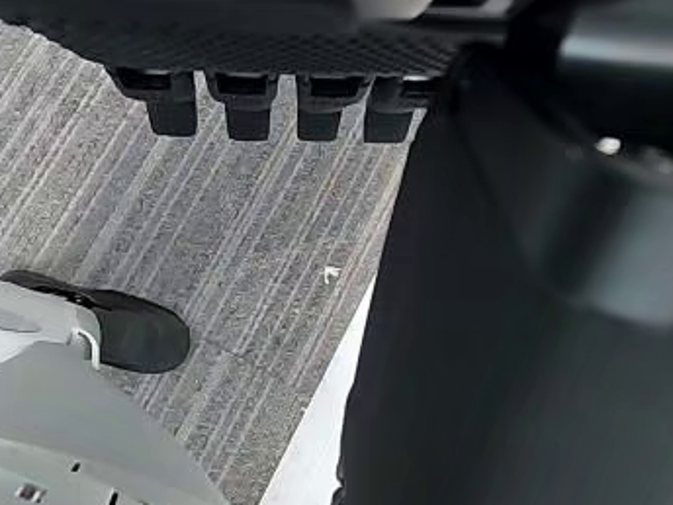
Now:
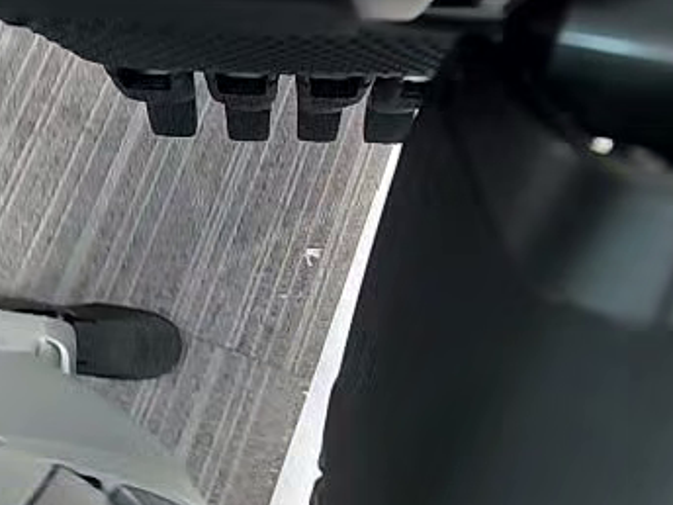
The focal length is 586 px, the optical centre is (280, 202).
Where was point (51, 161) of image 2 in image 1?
[90, 143]
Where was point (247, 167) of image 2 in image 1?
[280, 177]
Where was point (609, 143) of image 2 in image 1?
on the gripper
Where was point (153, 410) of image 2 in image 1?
[153, 404]
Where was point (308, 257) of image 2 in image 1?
[326, 275]
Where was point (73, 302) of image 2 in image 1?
[90, 286]
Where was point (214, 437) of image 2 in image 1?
[208, 440]
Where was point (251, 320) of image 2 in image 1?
[261, 329]
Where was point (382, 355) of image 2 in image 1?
on the gripper
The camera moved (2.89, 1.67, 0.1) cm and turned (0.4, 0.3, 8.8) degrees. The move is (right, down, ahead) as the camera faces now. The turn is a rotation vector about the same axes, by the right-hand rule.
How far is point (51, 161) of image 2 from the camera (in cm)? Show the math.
Match in image 1: (90, 143)
Lens distortion: small
Corrected for the turn = (90, 143) rotated by (-0.4, -0.3, -8.8) degrees = (80, 177)
Shift in x = 80 - 51 = 29 px
Pixels from centre = 80 - 280 = -200 px
Depth = (focal length * move right - pixels from centre * move ahead) / shift = (586 * 2.89 - (-200) * 0.1) / 29 = (1693.54 - (-20)) / 29 = 1713.54 / 29 = 59.1 cm
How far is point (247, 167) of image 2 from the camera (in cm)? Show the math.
Match in image 1: (280, 177)
Lens distortion: small
Corrected for the turn = (280, 177) rotated by (-0.4, -0.3, -8.8) degrees = (273, 182)
Shift in x = 273 - 247 = 26 px
Pixels from centre = 273 - 280 = -7 px
Depth = (focal length * move right - pixels from centre * move ahead) / shift = (586 * 2.89 - (-7) * 0.1) / 26 = (1693.54 - (-0.7)) / 26 = 1694.24 / 26 = 65.2 cm
